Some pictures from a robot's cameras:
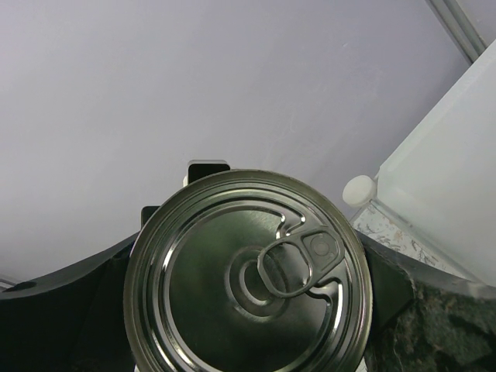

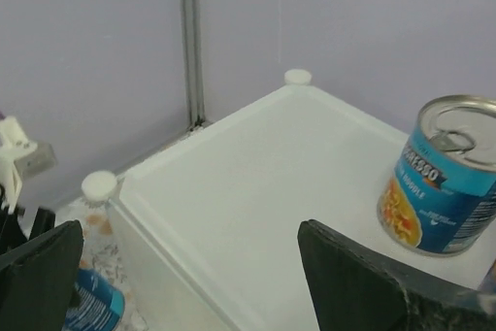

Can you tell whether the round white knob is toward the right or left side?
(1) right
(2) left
2

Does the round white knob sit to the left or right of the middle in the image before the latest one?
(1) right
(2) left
1

